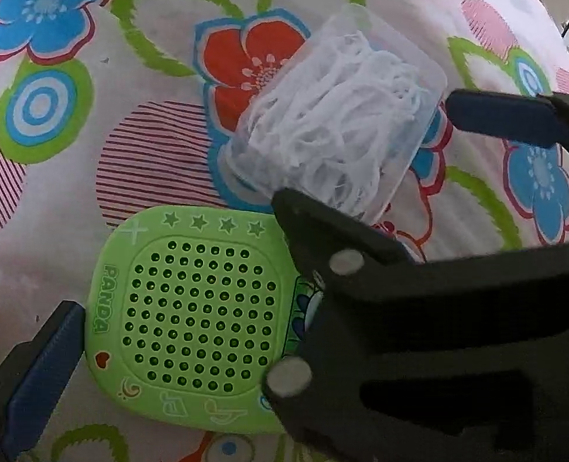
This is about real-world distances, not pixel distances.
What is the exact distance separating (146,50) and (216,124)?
0.158 ft

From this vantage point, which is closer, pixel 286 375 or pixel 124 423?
pixel 286 375

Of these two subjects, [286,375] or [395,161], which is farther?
[395,161]

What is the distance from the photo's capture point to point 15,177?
11.2cm

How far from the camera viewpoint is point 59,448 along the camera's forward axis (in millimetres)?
102

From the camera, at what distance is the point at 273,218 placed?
0.389 feet

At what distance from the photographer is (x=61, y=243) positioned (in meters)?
0.114

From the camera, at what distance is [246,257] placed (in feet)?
0.378

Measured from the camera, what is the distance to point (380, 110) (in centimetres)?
13.1

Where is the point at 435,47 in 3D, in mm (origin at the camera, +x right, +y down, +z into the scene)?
(87, -96, 166)

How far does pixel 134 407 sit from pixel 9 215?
0.088 meters

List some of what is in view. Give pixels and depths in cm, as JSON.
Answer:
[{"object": "green perforated panda case", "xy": [195, 318], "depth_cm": 10.6}, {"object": "flowered tablecloth", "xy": [43, 161], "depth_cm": 11.6}]

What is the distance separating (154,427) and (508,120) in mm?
176

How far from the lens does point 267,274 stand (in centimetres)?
11.3

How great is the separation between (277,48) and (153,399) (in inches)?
5.76

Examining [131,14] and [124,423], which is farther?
[131,14]

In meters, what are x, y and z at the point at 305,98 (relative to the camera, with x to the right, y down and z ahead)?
(0.009, -0.047, 0.122)

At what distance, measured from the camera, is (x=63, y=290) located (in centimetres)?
11.2
